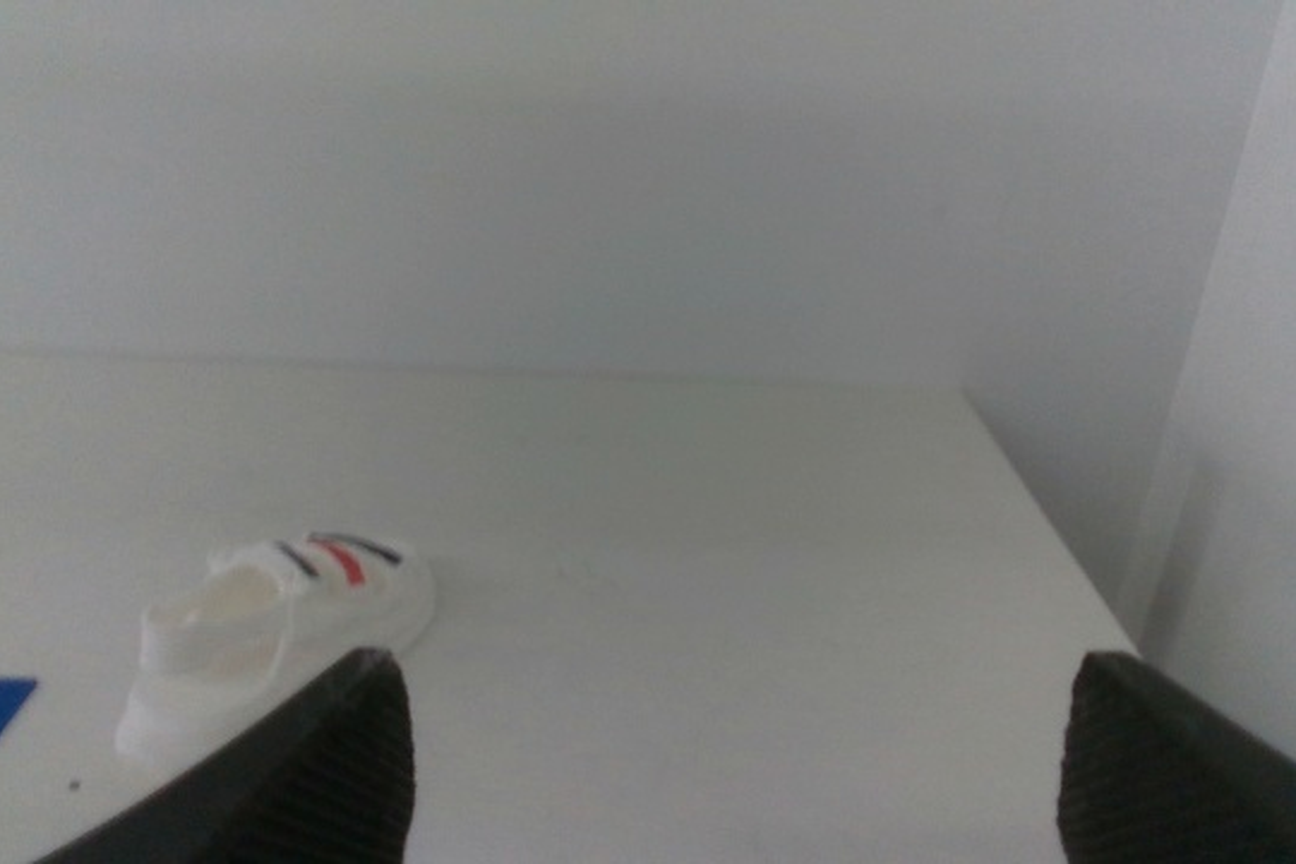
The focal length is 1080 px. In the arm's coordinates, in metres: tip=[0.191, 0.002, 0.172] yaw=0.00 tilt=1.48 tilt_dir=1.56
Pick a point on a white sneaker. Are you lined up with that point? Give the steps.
White sneaker: at (267, 639)
Where the gripper would land if lowered straight down: below the image
Gap right in the image ≈ -0.139 m
Gap up in the image ≈ 0.217 m
Image right, in the arm's axes = (cos(yaw), sin(yaw)) = (cos(0.00), sin(0.00)) = (1.000, 0.000)
Image up, in the arm's axes = (-sin(yaw), cos(yaw)) = (0.000, 1.000)
Move = gap right · image right + gap up · image up = -0.139 · (1.000, 0.000) + 0.217 · (0.000, 1.000) = (-0.139, 0.217) m
New position = tip + move = (0.191, 0.002) + (-0.139, 0.217) = (0.052, 0.219) m
Distance to move = √((-0.139)² + 0.217²) = 0.258 m
Lined up (within 0.02 m)? 0.258 ≥ 0.02, so no
